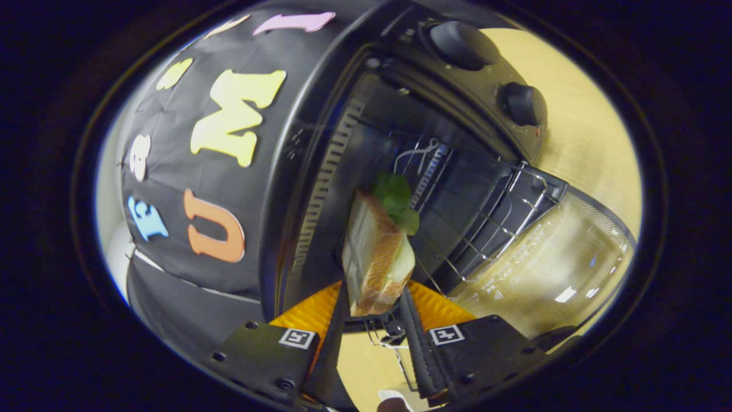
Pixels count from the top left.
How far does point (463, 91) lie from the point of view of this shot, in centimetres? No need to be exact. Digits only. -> 7
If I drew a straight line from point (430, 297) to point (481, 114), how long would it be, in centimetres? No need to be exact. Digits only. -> 14
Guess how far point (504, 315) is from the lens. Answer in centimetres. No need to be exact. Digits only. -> 10
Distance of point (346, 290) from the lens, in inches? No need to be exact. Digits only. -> 5
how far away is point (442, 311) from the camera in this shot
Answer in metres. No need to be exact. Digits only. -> 0.09
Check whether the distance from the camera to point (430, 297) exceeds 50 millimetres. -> Yes.
